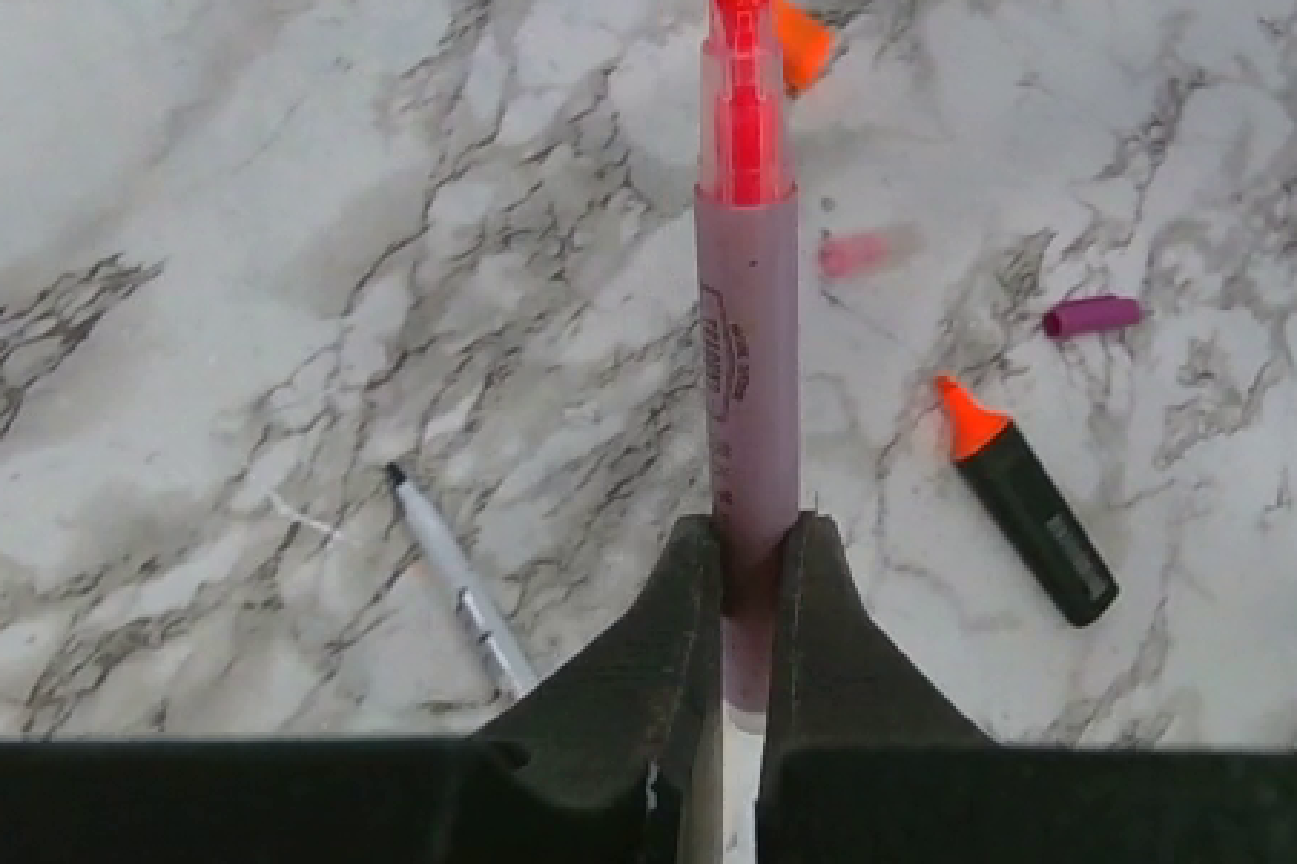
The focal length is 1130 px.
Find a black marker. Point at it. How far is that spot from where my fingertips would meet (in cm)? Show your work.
Where the fingertips would meet: pixel (764, 544), depth ~ 14.9 cm
Black marker: pixel (994, 457), depth ~ 37.9 cm
Forward = object depth - fingertip depth = 37.9 - 14.9 = 23.0 cm
Right of the fingertips ~ 6.7 cm
Down from the fingertips ~ 0.0 cm
Distance = sqrt(forward**2 + right**2 + down**2) = sqrt(23.0**2 + 6.7**2 + 0.0**2) = 24.0 cm
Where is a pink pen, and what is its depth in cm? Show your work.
Pixel: (744, 173)
Opposite edges: (702, 324), (797, 323)
Apparent size = sqrt((797 - 702)**2 + (324 - 323)**2) = 95 px
True size ~ 1.0 cm
Depth = focal length * true size / apparent size = 1130 * 1.0 / 95 = 11.9 cm
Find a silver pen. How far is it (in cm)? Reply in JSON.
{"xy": [503, 658], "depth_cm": 29.6}
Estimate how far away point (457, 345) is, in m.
0.32
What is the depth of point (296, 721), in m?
0.28
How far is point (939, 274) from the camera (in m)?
0.41
